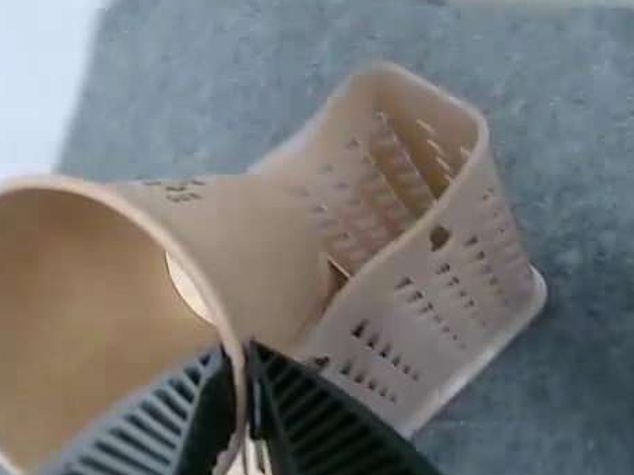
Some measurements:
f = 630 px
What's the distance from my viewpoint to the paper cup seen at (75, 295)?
approximately 0.175m
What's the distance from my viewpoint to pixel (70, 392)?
approximately 0.167m
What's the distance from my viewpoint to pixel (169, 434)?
approximately 0.098m
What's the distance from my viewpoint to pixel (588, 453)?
approximately 0.305m
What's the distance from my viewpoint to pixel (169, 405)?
approximately 0.106m
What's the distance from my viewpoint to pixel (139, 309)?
approximately 0.188m
